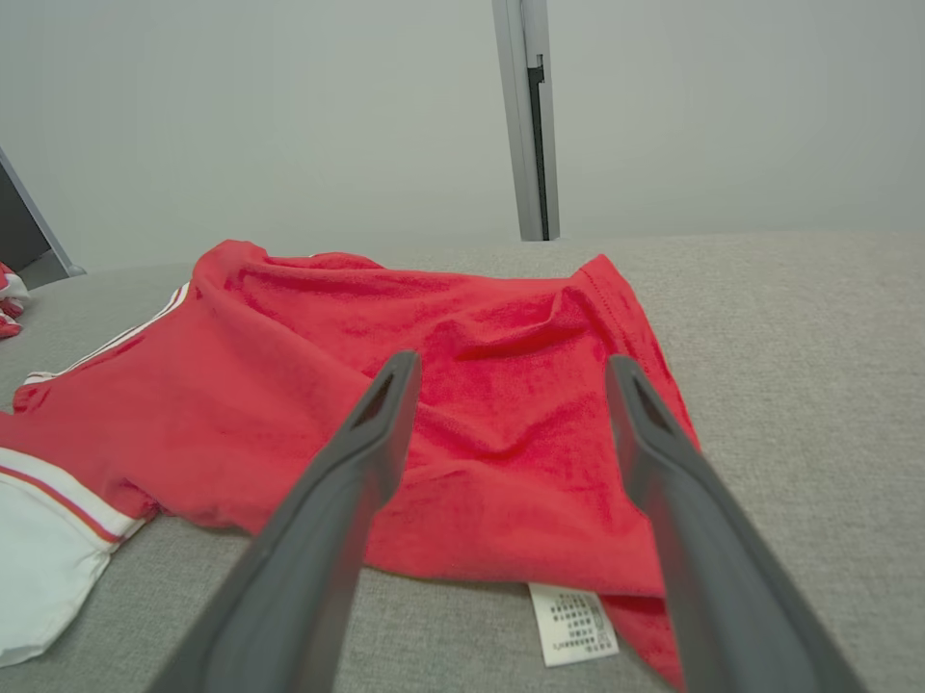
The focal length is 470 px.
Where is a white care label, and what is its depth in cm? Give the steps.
Pixel: (573, 622)
Edges: (538, 626), (605, 612)
Size in pixels = sqrt((605 - 538)^2 + (626 - 612)^2) = 68 px
Real size ≈ 2.4 cm
Distance from the camera = focal length * real size / size in pixels = 470 * 2.4 / 68 = 16.6 cm
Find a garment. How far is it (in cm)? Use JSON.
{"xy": [322, 385], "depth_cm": 24.3}
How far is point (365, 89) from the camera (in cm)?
67.0
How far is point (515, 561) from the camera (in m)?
0.163
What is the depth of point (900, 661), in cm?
14.3
